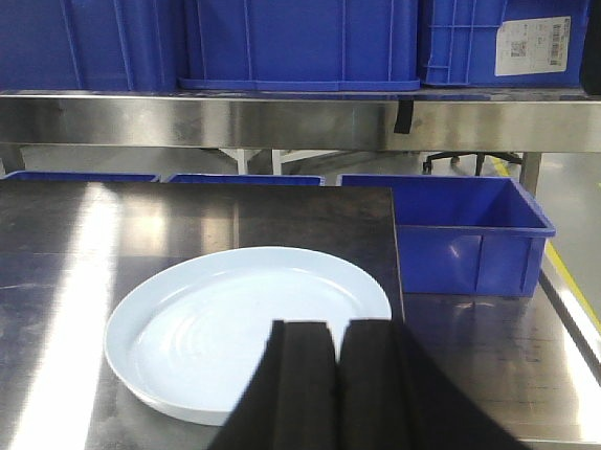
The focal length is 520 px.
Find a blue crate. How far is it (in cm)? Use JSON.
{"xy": [473, 233], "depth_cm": 109.2}
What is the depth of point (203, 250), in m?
0.474
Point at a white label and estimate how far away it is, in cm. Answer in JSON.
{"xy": [531, 45], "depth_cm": 72.8}
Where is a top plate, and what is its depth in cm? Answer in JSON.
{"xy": [186, 335], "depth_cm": 35.3}
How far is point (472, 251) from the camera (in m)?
1.110
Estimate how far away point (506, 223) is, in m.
1.374
